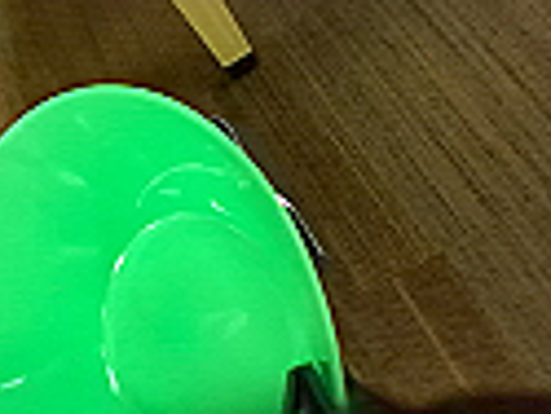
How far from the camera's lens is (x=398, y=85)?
87.1cm

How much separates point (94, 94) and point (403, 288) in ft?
2.593

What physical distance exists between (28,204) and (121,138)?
0.056 metres

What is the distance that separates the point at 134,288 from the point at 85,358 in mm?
41

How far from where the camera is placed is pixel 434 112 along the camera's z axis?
84.6 cm

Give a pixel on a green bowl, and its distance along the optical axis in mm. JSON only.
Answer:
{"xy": [130, 266], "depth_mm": 196}

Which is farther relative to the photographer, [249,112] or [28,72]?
[28,72]

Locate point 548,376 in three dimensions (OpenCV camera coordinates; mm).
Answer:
(497, 310, 752)

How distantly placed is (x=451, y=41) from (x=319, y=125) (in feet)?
1.047

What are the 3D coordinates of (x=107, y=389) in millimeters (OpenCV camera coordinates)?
(-80, 88, 187)

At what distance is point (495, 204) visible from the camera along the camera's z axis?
2.620 ft

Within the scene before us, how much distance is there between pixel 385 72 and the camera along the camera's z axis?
0.882 metres

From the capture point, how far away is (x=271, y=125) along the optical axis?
3.118 feet

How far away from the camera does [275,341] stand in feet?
0.546

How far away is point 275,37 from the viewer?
3.172ft

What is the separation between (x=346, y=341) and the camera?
868mm

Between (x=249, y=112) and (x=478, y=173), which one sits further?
(x=249, y=112)

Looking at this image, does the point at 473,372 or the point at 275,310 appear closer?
the point at 275,310

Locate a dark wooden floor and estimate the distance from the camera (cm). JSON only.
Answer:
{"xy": [460, 165], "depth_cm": 82.3}
